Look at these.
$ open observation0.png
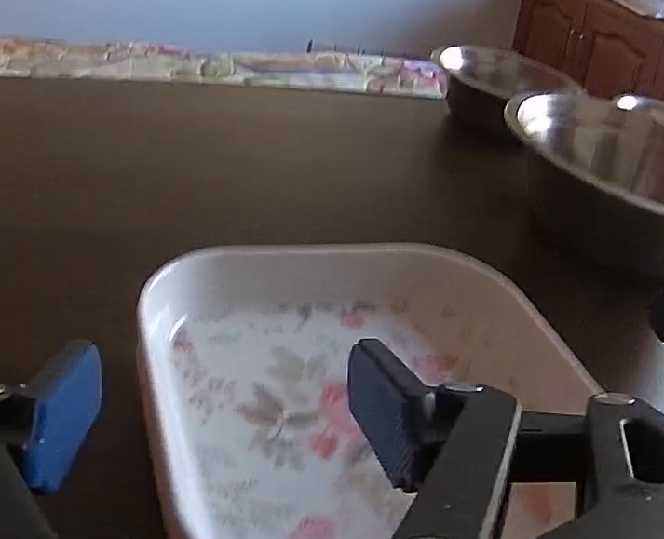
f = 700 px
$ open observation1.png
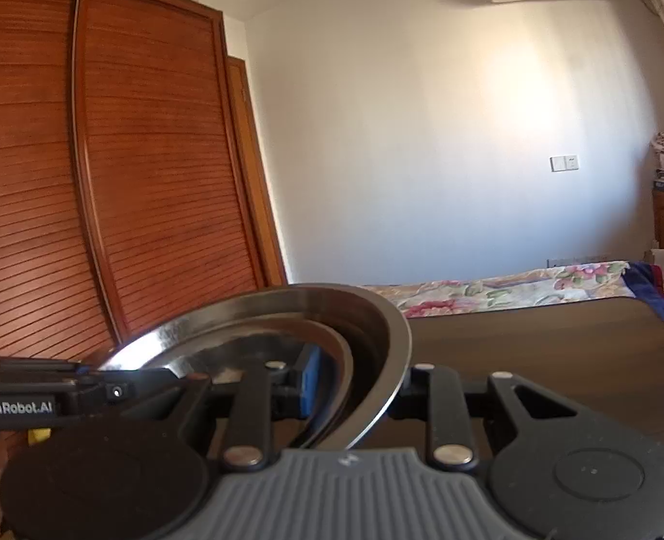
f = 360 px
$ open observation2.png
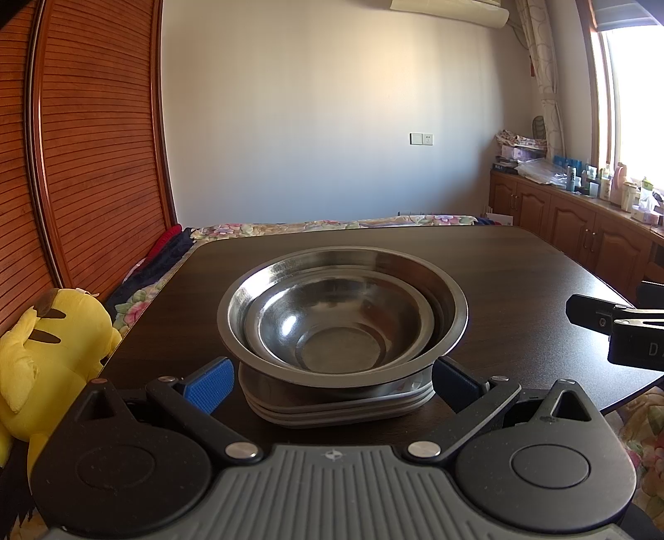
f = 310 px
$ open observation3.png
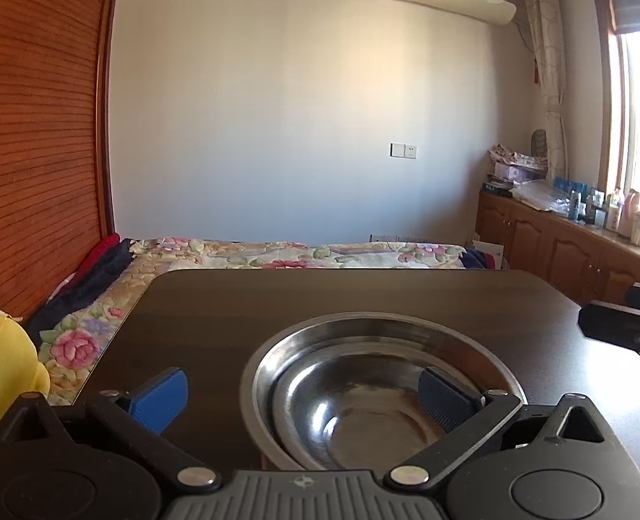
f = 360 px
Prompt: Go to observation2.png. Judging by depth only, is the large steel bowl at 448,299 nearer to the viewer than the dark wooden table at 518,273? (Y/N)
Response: Y

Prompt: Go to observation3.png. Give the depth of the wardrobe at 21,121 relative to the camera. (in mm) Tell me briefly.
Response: 635 millimetres.

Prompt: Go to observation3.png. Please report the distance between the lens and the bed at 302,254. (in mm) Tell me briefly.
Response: Depth: 1452 millimetres.

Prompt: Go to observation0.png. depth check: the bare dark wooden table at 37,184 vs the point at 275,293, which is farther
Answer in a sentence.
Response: The bare dark wooden table at 37,184 is further away.

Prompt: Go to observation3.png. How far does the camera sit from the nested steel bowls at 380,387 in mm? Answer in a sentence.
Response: It's roughly 248 millimetres from the lens.

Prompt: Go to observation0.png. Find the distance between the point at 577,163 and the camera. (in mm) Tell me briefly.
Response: Close to 436 millimetres.

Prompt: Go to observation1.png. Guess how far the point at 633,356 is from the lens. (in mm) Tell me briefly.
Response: 243 millimetres.

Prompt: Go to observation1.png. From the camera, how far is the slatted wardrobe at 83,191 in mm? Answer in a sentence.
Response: The camera is 811 millimetres from the slatted wardrobe at 83,191.

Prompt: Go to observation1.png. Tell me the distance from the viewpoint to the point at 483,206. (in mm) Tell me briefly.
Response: Somewhere near 1927 millimetres.

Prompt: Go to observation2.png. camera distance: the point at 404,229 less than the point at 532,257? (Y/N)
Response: N

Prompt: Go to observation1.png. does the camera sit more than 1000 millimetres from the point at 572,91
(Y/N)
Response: Y

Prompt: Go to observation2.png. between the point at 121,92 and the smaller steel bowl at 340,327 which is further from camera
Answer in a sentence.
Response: That's the point at 121,92.

